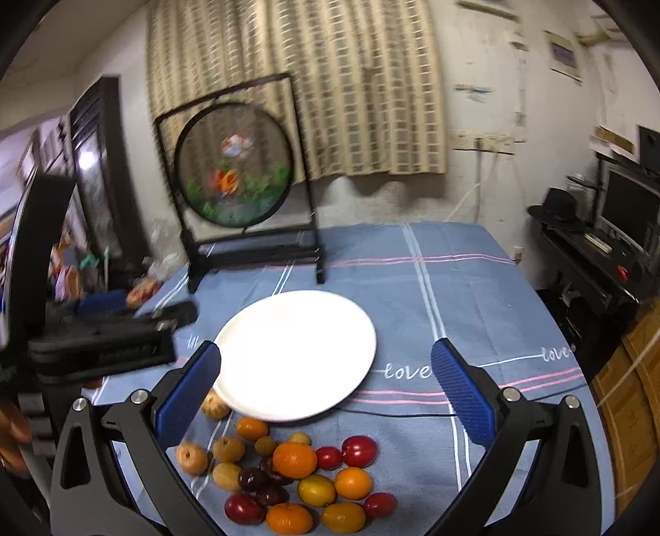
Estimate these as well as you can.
> The surface at (420, 321) and the surface at (471, 382): which is further from the camera? Tell me briefly.
the surface at (420, 321)
> How far off is the surface at (491, 185) from the surface at (225, 302), in cm? No need to be exact. Tell me briefly.
Somewhere around 121 centimetres.
> Need depth of the surface at (413, 67) from the camera. Give it in cm. No need to be exact. Tell me briefly.
About 73 centimetres from the camera.
> Estimate the distance that separates the surface at (320, 125) and the surface at (420, 321). Give it in cm. No need to be exact. Tell me briefly.
Approximately 92 centimetres.
